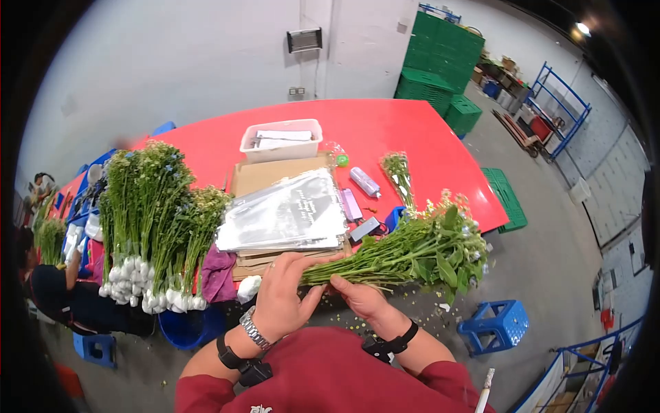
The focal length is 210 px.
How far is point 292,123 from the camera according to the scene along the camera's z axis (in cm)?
113.2

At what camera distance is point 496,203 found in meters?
1.310

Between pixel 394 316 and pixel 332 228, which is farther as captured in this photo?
pixel 332 228

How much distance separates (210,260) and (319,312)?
97.0 cm

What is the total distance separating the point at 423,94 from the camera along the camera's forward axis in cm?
205.7

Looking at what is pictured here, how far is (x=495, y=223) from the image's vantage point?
1.359 m

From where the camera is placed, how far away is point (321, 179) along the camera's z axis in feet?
2.893

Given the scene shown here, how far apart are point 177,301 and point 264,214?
0.520 m

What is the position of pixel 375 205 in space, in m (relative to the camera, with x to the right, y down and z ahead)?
(0.179, -0.048, 0.979)

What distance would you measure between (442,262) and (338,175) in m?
0.825

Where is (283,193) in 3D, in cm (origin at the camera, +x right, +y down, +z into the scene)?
(-21.3, -8.9, 83.3)

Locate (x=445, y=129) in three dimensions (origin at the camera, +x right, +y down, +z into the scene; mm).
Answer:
(946, -745, 1555)

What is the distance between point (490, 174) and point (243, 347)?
2.147m

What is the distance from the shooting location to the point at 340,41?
1.576m

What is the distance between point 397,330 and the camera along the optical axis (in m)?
0.348

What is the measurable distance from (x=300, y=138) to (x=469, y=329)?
188.8 cm

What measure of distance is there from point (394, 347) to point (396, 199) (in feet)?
2.495

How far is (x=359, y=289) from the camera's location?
1.158 ft

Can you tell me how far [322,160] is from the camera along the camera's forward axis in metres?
0.986
